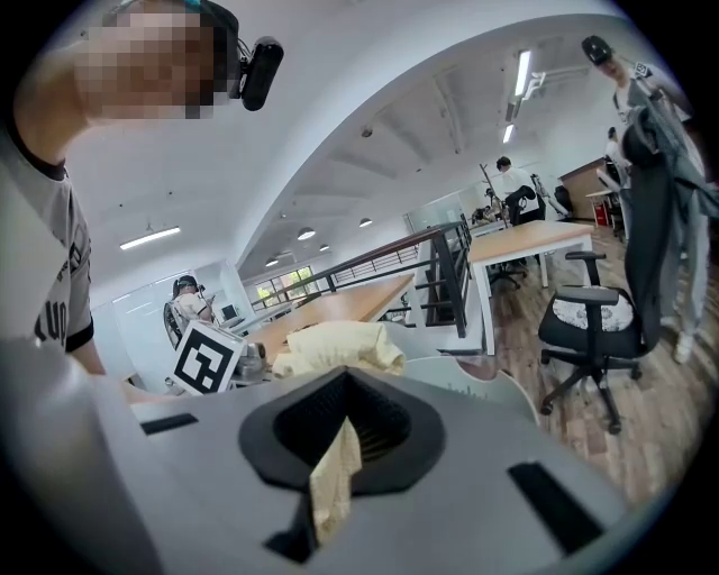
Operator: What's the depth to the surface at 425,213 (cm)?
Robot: approx. 614.6 cm
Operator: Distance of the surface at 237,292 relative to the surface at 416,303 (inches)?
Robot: approx. 177.3 in
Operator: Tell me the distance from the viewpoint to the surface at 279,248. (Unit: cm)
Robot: approx. 594.3 cm
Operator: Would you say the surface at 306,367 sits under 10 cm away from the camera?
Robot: no
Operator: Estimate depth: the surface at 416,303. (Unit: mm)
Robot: approx. 1087 mm
